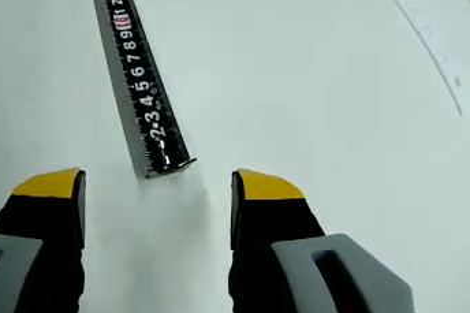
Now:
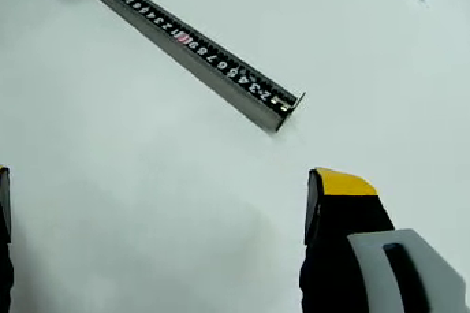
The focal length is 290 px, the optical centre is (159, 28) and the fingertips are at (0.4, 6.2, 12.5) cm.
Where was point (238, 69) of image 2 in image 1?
[151, 85]
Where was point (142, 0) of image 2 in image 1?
out of view
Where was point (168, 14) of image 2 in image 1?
out of view
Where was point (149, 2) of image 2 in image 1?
out of view
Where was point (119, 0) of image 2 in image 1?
out of view
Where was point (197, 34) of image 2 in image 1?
[138, 24]
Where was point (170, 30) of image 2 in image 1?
[115, 8]
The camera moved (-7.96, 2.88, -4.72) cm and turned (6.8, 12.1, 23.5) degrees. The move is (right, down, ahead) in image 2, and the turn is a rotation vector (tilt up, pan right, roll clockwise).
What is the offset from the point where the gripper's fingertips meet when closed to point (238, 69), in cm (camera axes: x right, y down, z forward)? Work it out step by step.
Match in image 1: (151, 85)
Lens distortion: small
With the camera's turn undone = (151, 85) rotated by (-6.8, -12.1, -23.5) degrees = (121, 134)
Parallax in x = 121 - 238 = -117 px
Pixels from centre = 121 - 159 = -38 px
Depth = (focal length × move right - pixels from centre × move ahead) / parallax = (290 × (-7.96) - (-38) × (-4.72)) / (-117) = (-2308.4 - 179.36) / (-117) = -2487.76 / (-117) = 21.3 cm
Right of the camera ≈ 6.0 cm
Down from the camera ≈ 3.1 cm
Offset = (right, down, depth) - fingertips = (6.0, 3.1, 21.3) - (0.4, 6.2, 12.5) = (5.6, -3.1, 8.8) cm
Between the fingers? no
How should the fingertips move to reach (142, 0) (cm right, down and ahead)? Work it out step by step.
Match in image 1: out of view, so can't triangulate
Depth ≈ 27.2 cm
Right of the camera = (x - centre x) × depth / focal length = (142 - 159) × 27.2 / 290 = -1.6 cm
Down from the camera = (y - centre y) × depth / focal length = (0 - 28) × 27.2 / 290 = -2.6 cm
Offset = (right, down, depth) - fingertips = (-1.6, -2.6, 27.2) - (0.4, 6.2, 12.5) = (-2.0, -8.8, 14.7) cm
Between the fingers? no
